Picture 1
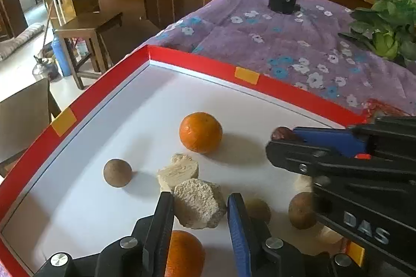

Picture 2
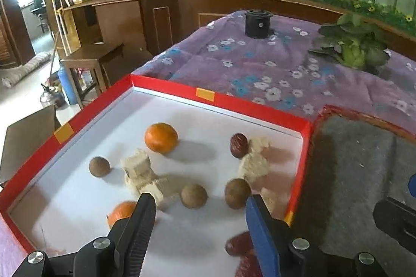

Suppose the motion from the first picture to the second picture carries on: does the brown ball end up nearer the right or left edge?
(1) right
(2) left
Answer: (1)
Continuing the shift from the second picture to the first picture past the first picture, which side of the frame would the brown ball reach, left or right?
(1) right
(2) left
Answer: (2)
